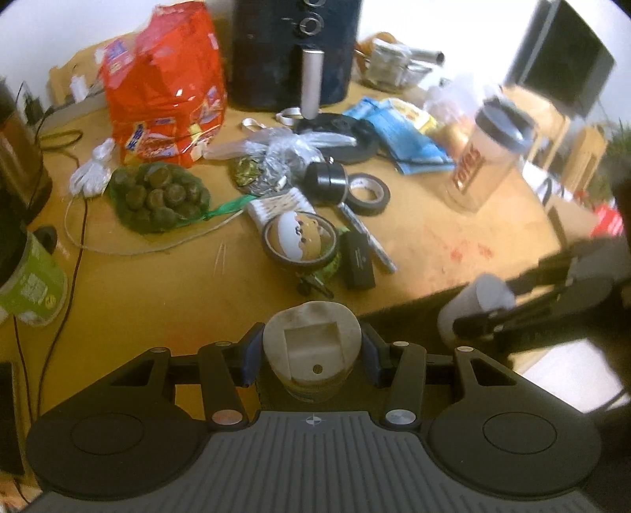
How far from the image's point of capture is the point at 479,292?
0.682 ft

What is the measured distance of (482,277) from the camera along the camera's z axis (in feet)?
0.715

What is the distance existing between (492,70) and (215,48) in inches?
47.74

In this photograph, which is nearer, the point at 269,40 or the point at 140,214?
the point at 140,214

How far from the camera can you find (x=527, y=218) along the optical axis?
1.539ft

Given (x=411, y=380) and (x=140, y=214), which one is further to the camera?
(x=140, y=214)

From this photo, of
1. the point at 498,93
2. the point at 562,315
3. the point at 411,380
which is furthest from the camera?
the point at 498,93

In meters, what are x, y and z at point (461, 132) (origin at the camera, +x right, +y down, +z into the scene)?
(0.284, -0.252, 0.471)

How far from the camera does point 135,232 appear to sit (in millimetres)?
343

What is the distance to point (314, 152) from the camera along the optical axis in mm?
400

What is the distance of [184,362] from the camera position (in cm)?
9.0

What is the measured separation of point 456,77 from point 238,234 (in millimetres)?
559

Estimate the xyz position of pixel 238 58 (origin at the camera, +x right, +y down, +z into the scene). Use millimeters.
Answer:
(-135, -371, 426)

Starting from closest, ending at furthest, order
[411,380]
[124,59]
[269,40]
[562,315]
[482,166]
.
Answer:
1. [411,380]
2. [562,315]
3. [124,59]
4. [482,166]
5. [269,40]

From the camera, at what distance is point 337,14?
369mm

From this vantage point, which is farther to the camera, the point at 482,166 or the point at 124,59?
the point at 482,166

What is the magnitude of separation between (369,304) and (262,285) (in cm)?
12.5

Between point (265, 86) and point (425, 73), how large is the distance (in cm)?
40.0

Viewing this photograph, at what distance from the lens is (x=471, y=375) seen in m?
0.073

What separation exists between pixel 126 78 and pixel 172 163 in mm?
144

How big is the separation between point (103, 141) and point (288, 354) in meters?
0.593

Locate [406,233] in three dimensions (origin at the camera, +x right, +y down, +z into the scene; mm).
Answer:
(130, -42, 396)

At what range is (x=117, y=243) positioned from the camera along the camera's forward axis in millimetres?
331
